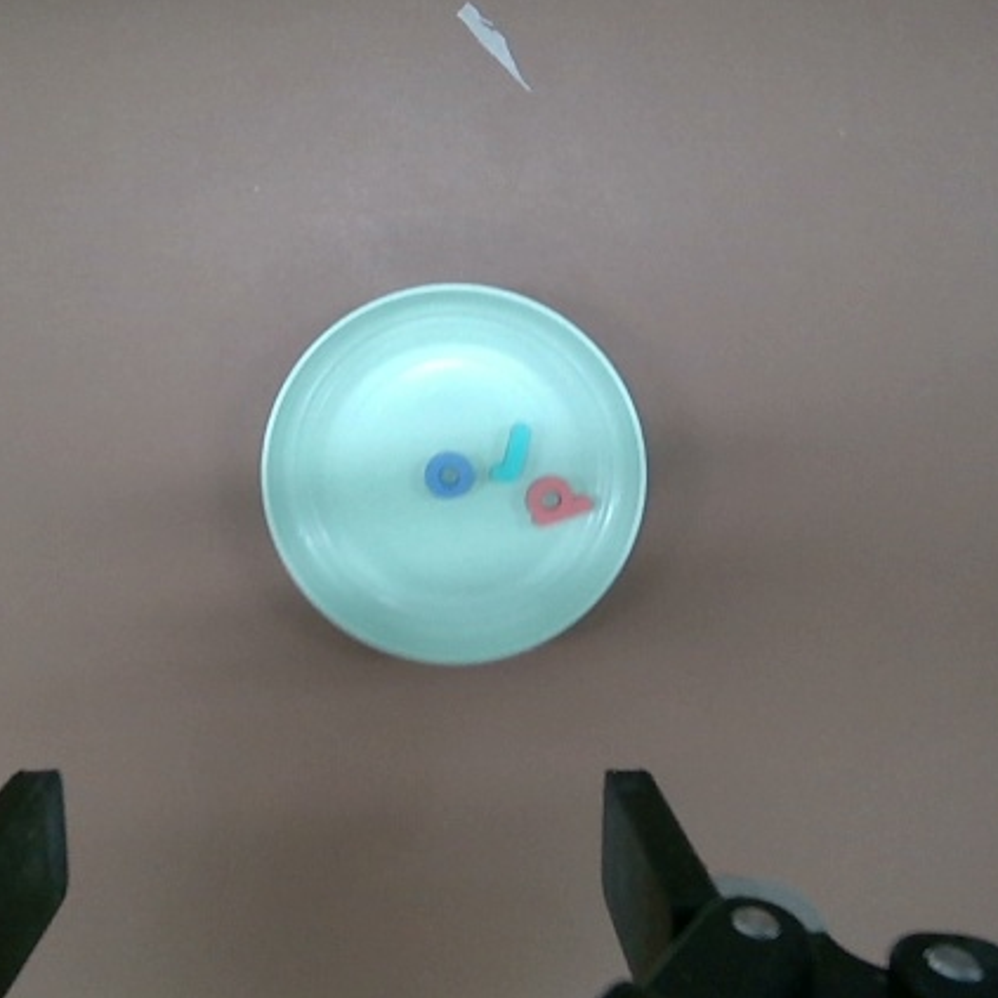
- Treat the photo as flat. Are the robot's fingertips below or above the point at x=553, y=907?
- above
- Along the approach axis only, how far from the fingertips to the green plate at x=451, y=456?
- 32.5 cm
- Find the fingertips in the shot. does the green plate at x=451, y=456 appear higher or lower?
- higher
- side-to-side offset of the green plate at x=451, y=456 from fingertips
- right: 4.0 cm
